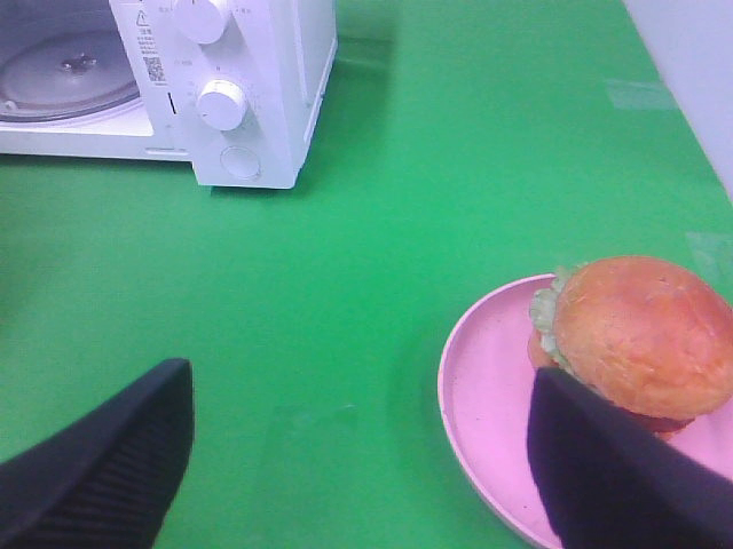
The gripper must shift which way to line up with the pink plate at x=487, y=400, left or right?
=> Right, judging by the image.
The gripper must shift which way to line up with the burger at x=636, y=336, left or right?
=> Right, judging by the image.
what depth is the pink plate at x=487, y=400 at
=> Roughly 38.2 centimeters.
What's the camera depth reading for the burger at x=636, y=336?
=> Close to 28.4 centimeters.
